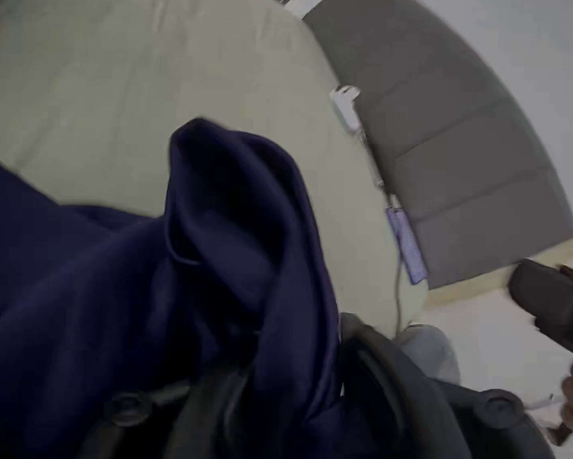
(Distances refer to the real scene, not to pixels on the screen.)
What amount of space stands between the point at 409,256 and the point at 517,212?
23.8 cm

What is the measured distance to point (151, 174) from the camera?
15.3 cm

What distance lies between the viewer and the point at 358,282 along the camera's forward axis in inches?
11.15

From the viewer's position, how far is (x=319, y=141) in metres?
0.339

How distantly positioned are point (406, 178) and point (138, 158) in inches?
18.99

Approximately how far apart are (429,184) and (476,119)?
178 millimetres

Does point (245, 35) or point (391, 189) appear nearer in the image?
point (245, 35)

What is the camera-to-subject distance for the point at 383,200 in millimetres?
433

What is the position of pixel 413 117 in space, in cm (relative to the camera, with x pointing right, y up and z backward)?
(27.8, 25.1, -41.5)

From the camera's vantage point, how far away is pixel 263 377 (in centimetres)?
6.7

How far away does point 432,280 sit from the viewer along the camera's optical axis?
408mm

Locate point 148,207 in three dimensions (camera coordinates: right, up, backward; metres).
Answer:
(-0.099, 0.015, -0.145)

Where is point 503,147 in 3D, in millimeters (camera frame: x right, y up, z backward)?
(408, 156, -281)

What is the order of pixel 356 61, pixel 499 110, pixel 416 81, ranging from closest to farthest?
pixel 499 110
pixel 416 81
pixel 356 61

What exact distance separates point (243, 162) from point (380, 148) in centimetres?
50.3

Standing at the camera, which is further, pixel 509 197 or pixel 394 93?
pixel 394 93

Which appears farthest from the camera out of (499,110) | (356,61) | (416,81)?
(356,61)

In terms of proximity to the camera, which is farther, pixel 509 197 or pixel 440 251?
pixel 440 251

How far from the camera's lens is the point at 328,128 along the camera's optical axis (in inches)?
14.96

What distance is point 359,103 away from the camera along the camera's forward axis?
1.705 feet

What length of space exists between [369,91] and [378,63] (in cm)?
9.0

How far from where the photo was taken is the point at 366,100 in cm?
50.0

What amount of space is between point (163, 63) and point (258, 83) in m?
0.143
